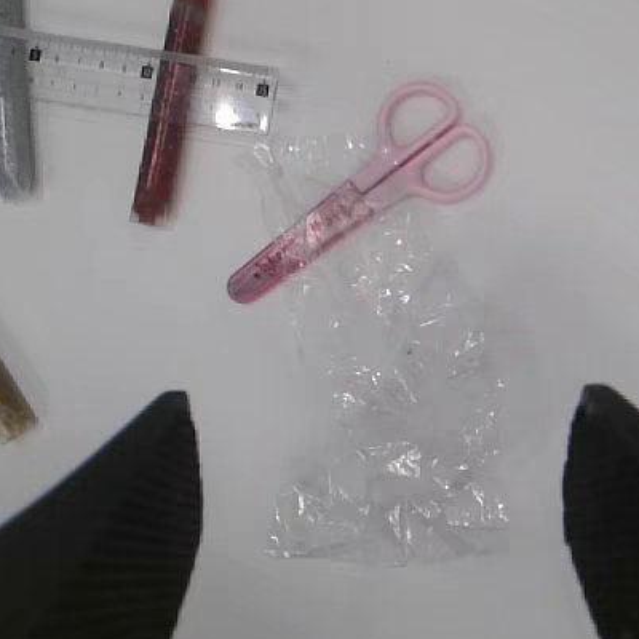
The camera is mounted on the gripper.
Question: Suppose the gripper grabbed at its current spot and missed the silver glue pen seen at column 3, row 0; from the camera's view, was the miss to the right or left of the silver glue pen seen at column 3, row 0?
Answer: right

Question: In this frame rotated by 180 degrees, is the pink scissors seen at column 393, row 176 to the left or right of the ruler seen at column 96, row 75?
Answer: left

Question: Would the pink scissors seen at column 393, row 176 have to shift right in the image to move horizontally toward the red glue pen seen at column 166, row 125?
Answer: no

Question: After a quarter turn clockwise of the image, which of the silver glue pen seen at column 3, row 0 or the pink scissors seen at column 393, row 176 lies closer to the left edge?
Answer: the pink scissors

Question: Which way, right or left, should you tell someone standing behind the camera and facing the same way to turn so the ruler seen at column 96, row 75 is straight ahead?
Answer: left

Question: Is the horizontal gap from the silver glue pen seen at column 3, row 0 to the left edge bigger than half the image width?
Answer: no

